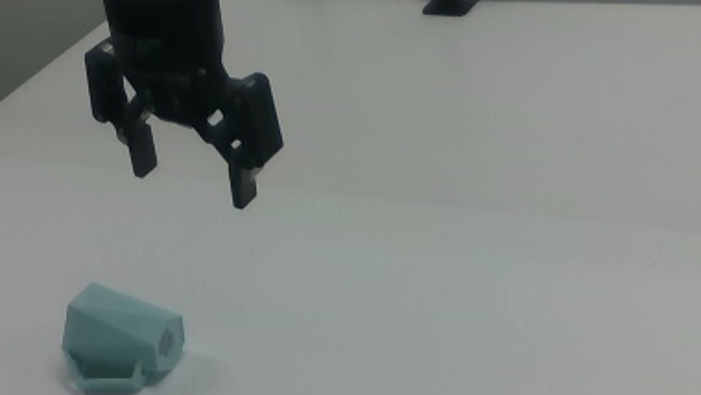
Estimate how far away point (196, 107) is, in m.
0.748
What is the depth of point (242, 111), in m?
0.728
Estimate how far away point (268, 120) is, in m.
0.744
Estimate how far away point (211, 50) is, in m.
0.726
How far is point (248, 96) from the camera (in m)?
0.721
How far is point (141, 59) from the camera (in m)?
0.717
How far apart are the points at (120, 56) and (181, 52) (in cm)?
4.3
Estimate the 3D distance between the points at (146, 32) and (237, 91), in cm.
6.8
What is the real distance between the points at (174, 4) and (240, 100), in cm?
7.4
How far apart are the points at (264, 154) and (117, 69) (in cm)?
12.8
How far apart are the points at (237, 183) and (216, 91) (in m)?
0.070
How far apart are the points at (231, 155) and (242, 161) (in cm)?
0.8
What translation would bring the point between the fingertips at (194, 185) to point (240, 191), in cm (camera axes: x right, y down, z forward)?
3.5, 0.6, -3.8
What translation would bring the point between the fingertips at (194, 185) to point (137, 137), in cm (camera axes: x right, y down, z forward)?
-4.1, -3.5, -0.3
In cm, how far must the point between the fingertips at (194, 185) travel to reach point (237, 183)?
5.5
